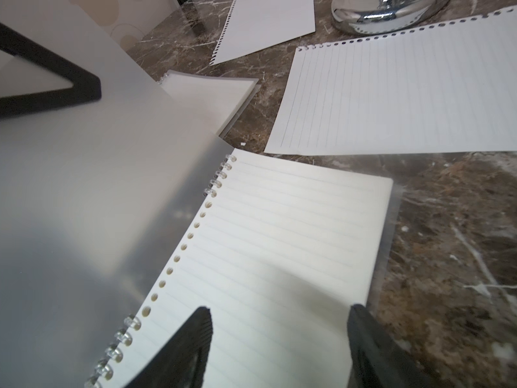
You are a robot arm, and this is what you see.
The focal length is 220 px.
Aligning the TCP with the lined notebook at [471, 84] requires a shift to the right.
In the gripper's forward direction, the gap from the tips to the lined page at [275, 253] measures 60 mm.
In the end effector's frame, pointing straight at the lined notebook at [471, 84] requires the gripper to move up.
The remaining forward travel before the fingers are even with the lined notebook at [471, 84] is 146 mm.
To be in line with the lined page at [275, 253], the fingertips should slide 4 mm to the left.
